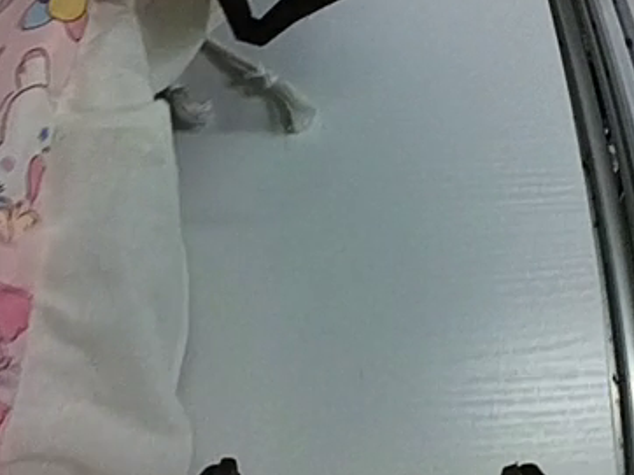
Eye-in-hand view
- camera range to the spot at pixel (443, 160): 0.29 m
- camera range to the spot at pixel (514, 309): 0.25 m
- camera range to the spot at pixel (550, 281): 0.26 m
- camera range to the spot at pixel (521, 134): 0.29 m
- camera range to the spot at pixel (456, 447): 0.24 m
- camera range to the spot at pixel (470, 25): 0.31 m
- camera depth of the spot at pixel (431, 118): 0.29 m
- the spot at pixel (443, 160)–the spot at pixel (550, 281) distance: 0.08 m
